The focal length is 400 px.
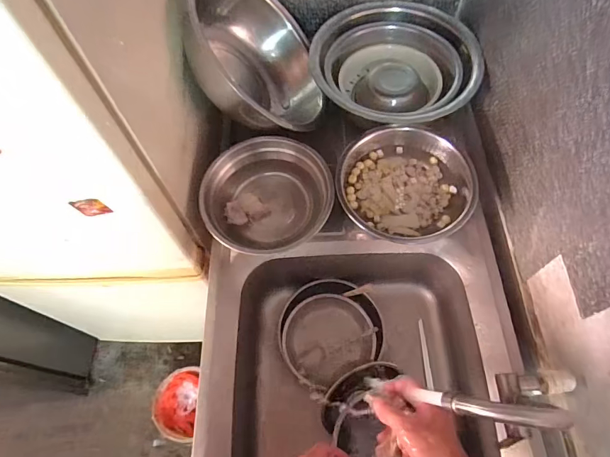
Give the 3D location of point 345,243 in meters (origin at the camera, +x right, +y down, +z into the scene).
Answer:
(0.076, 0.028, 0.739)

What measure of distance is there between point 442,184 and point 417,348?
336 millimetres

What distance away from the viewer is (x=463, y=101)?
725 mm

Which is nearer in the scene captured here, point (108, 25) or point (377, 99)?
point (108, 25)

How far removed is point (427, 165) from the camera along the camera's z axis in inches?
30.25

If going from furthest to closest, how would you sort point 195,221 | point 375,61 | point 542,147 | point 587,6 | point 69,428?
point 69,428, point 375,61, point 195,221, point 542,147, point 587,6

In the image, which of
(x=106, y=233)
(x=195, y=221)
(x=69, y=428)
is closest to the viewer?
(x=195, y=221)

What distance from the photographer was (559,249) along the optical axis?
0.563m

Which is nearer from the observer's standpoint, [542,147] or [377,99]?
[542,147]

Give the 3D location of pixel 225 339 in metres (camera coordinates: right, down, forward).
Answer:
(-0.134, 0.187, 0.666)

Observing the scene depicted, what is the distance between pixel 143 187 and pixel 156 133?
0.133 meters

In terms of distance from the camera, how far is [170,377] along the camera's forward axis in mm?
1257

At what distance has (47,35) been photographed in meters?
0.347

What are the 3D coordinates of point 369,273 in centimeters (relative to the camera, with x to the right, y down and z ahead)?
(15.1, 10.5, 91.9)

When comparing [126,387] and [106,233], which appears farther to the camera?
[126,387]

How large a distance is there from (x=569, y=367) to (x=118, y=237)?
3.204ft

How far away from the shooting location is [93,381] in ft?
4.509

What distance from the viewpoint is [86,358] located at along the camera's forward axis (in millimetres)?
1393

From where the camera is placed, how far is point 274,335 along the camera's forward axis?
790mm

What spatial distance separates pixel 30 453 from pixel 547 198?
5.198 ft

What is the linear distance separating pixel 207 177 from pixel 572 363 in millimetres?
634

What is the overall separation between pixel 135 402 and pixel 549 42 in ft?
4.887

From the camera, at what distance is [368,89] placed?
83.9 cm
